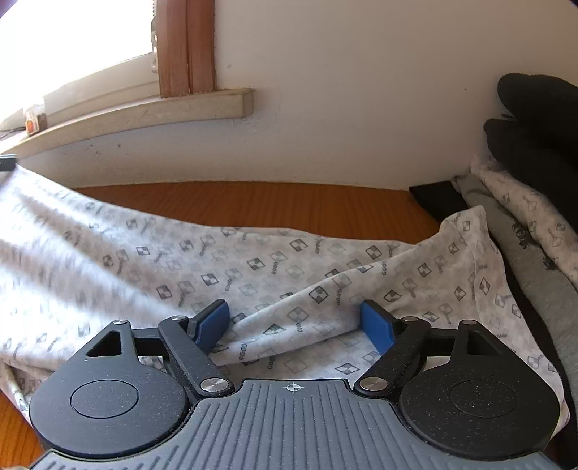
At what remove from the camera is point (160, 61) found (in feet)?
0.736

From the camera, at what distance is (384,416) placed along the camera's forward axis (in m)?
0.047

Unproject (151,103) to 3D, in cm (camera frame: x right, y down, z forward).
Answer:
(-15.4, -15.0, 23.1)

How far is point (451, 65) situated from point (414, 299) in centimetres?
26.2

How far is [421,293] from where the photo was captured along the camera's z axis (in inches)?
6.21

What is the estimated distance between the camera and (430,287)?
16.2cm

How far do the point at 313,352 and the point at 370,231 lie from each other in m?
0.152

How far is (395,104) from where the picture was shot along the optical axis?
0.834ft

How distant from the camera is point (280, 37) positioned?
21.9cm

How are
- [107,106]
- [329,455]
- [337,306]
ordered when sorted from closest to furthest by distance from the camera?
[329,455] → [337,306] → [107,106]

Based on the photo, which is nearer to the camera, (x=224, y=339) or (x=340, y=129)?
(x=224, y=339)

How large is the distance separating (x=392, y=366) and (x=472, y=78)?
0.327 meters

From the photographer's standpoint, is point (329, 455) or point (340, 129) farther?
point (340, 129)

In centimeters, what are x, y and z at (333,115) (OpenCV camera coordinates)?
(4.2, -13.9, 26.9)

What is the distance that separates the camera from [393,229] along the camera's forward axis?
0.249 meters

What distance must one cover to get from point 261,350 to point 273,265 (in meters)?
0.074

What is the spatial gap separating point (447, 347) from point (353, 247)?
4.61 inches

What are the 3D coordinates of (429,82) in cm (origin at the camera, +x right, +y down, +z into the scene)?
(14.8, -17.8, 23.3)

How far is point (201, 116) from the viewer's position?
241 mm

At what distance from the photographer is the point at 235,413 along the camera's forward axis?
0.158 feet

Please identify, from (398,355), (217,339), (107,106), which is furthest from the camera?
(107,106)

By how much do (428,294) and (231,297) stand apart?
12.4 cm

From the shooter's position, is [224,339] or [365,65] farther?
[365,65]
